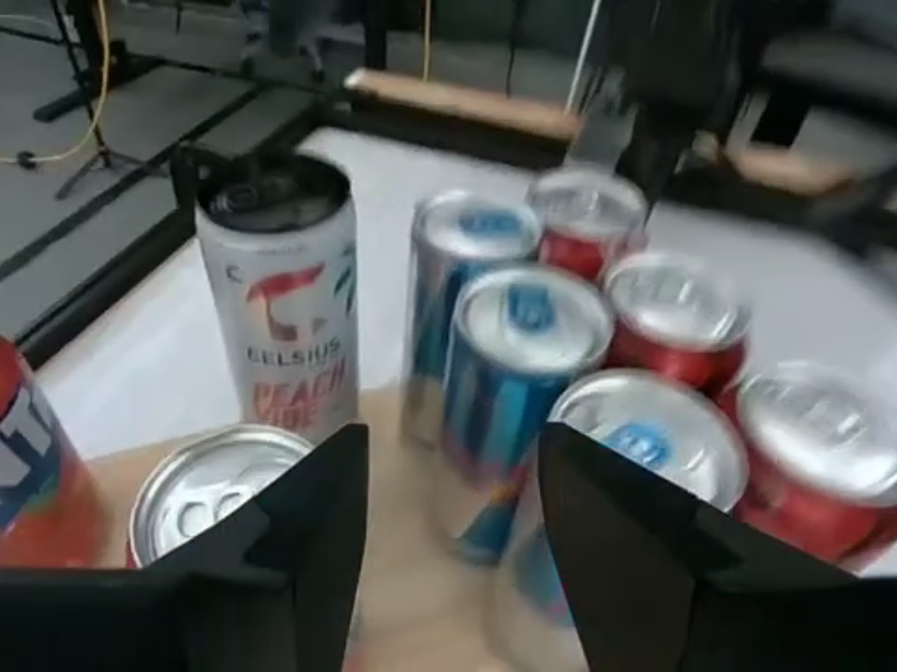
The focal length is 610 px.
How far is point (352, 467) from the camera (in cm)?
8.6
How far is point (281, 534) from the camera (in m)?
0.066
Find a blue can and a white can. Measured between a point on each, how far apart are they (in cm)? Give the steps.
Blue can: pixel (531, 323), depth ≈ 19.9 cm
White can: pixel (273, 198), depth ≈ 20.7 cm
Gap in the image plane ≈ 9.7 cm
Depth gap = 20.7 - 19.9 = 0.8 cm
Straight-line distance = sqrt(gap in the image plane^2 + depth gap^2) = sqrt(9.7^2 + 0.8^2) = 9.7 cm
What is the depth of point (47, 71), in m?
2.826
